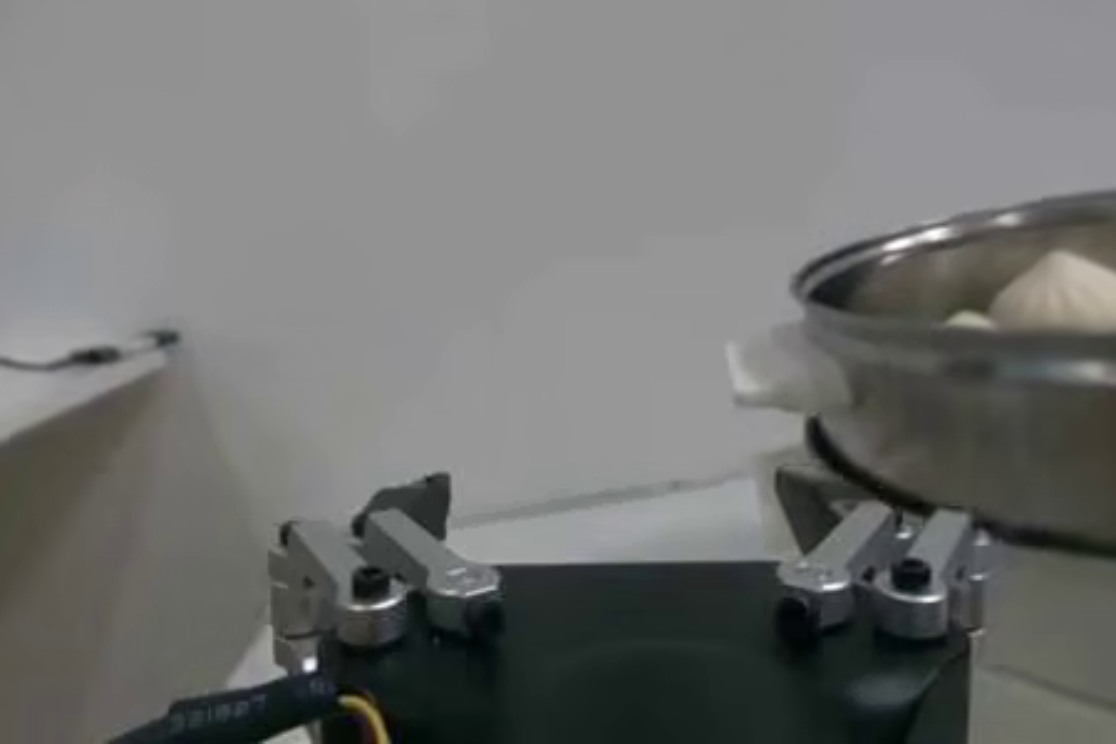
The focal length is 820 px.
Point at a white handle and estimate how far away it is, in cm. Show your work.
Position in the image: (789, 378)
Opposite edges: (732, 392), (831, 359)
Size in the image = sqrt((831 - 732)**2 + (392 - 359)**2) = 104 px
Physical size ~ 4.2 cm
Depth = focal length * physical size / size in the image = 820 * 4.2 / 104 = 33.1 cm
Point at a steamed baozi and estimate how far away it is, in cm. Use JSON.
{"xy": [1070, 291], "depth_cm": 41.0}
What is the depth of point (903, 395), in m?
0.29
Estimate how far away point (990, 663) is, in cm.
29.2
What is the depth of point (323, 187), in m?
0.68
